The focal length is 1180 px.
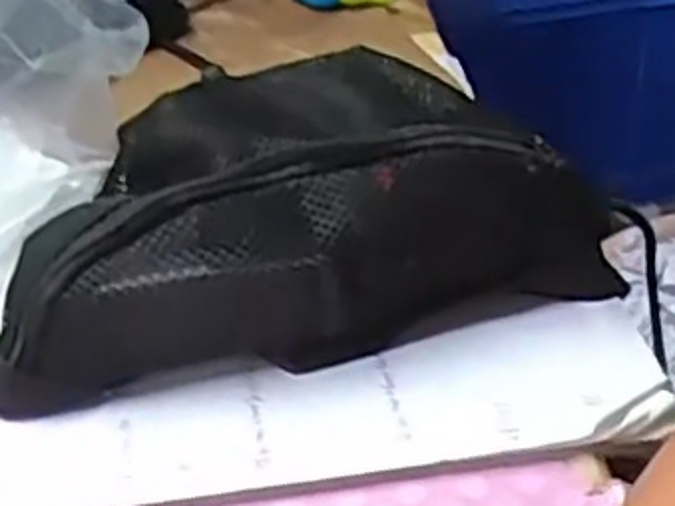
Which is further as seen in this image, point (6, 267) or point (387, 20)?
point (387, 20)

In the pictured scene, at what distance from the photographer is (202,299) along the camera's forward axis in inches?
19.49

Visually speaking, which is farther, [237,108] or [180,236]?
[237,108]

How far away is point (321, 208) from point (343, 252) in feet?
0.069

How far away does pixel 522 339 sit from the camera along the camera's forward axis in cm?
52.7

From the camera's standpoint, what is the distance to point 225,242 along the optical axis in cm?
49.0

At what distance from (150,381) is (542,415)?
0.168 metres

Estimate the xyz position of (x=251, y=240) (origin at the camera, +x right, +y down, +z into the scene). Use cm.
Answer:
(-3.6, -0.5, 48.9)

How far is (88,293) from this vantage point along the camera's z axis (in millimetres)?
491

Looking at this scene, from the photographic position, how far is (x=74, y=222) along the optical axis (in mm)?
535

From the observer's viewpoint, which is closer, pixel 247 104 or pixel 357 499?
pixel 357 499

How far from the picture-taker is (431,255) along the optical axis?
50.8 centimetres

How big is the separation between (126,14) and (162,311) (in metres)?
0.216

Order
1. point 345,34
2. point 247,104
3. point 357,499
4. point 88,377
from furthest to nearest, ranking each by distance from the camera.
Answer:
point 345,34, point 247,104, point 88,377, point 357,499

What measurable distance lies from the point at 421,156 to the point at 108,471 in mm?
186

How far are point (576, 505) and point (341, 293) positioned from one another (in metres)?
0.127

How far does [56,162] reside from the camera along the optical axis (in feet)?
2.024

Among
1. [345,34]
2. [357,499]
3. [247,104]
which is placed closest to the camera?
[357,499]

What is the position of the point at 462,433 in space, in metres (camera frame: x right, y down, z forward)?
(0.050, 0.073, 0.477)

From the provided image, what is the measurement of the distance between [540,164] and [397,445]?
5.24 inches

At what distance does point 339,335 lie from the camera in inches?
20.05

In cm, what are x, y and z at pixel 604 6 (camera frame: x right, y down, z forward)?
(43.5, -40.1, 193.3)

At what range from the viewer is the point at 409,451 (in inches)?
18.64
